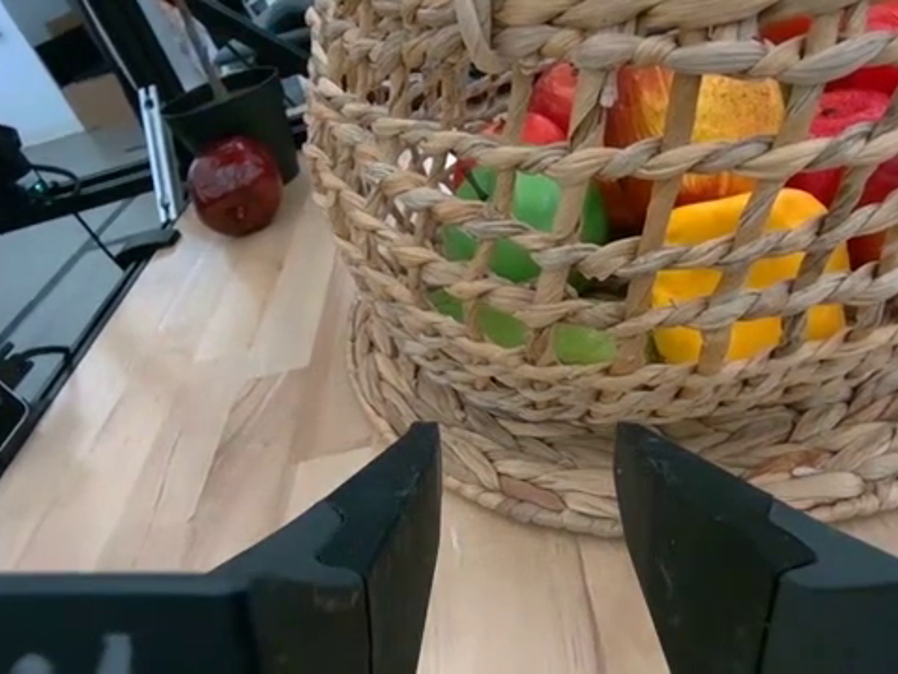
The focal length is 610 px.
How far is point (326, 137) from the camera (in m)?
0.225
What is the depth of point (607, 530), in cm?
23.9
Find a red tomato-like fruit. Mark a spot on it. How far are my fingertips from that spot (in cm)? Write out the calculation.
Where the fingertips would meet: pixel (542, 445), depth: about 10.9 cm
Red tomato-like fruit: pixel (234, 186), depth: about 53.4 cm
Forward = object depth - fingertip depth = 53.4 - 10.9 = 42.5 cm
Right of the fingertips: about -23.0 cm
Down from the fingertips: about -15.5 cm
Distance = sqrt(forward^2 + right^2 + down^2) = sqrt(42.5^2 + (-23.0)^2 + (-15.5)^2) = 50.7 cm
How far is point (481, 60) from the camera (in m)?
0.143
